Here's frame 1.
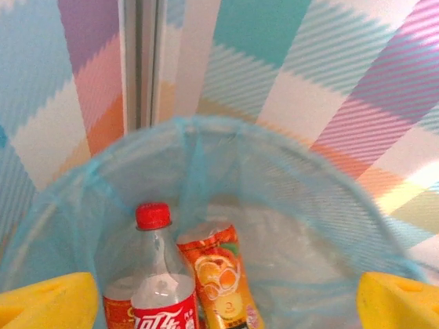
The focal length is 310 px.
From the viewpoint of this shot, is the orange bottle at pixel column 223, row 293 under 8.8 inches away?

no

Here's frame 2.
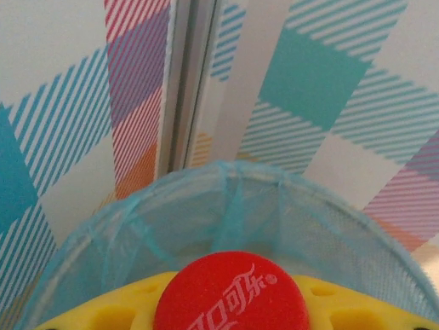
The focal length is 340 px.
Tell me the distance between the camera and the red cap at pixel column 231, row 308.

roughly 2.5 inches

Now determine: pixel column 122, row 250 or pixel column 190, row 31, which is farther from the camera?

pixel column 190, row 31

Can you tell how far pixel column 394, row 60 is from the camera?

roughly 11.2 inches

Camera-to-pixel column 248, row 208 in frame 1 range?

roughly 12.5 inches

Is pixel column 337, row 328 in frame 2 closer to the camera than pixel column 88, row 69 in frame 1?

yes

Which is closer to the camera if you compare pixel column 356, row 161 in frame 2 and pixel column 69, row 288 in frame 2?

pixel column 69, row 288 in frame 2

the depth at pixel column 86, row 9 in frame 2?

roughly 8.0 inches

